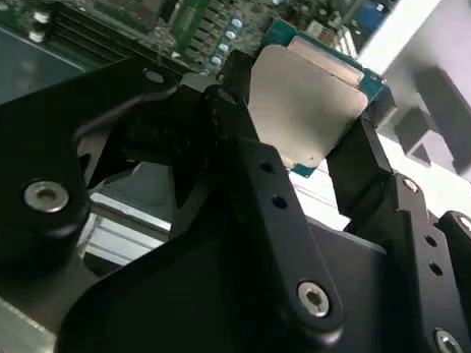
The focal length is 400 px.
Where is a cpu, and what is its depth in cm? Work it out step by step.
Position in the image: (308, 101)
Opposite edges: (259, 53), (344, 133)
Apparent size = sqrt((344 - 259)**2 + (133 - 53)**2) = 117 px
Actual size ~ 4.3 cm
Depth = focal length * actual size / apparent size = 400 * 4.3 / 117 = 14.7 cm
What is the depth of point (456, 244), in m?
0.11
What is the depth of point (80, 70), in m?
0.38
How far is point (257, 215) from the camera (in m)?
0.07
